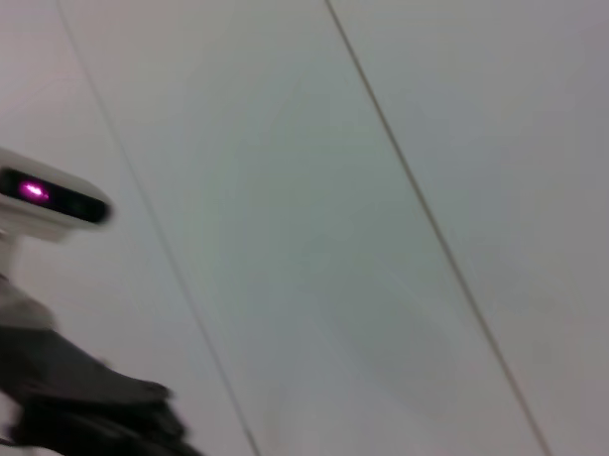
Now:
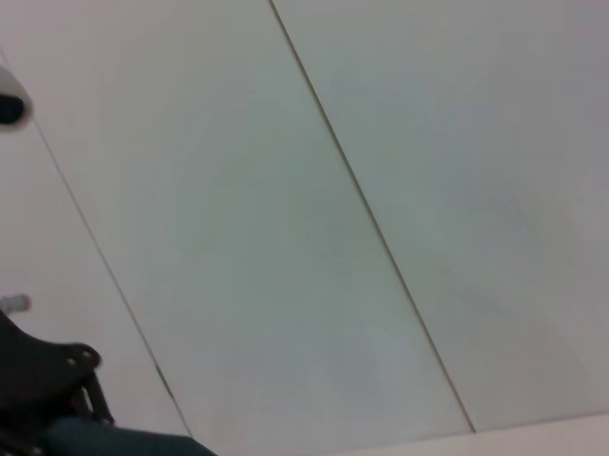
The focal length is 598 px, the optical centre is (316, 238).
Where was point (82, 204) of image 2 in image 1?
[168, 255]
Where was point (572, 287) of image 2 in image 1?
out of view
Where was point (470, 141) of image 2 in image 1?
[562, 210]
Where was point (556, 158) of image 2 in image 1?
out of view
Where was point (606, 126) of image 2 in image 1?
out of view
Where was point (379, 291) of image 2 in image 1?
[461, 357]
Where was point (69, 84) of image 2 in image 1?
[163, 144]
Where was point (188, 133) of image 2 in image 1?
[273, 192]
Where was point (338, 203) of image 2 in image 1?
[420, 266]
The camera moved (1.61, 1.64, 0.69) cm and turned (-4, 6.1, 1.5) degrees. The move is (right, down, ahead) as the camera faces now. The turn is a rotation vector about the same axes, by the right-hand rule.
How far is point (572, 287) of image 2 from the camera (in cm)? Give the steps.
Match in image 1: out of view, so can't triangulate
Estimated depth ≈ 43.6 cm
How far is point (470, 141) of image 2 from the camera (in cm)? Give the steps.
Match in image 1: (562, 210)
Lens distortion: small
Corrected for the turn = (562, 210) rotated by (4, -6.1, -1.5) degrees = (490, 164)
Disparity in y = 164 − 141 = 23 px
Pixels from centre = 164 − 238 = -74 px
Depth = (focal length × move down − pixels from centre × move ahead) / disparity = (598 × 1.64 − (-74) × 0.69) / 23 = (980.72 − (-51.06)) / 23 = 1031.78 / 23 = 44.9 cm
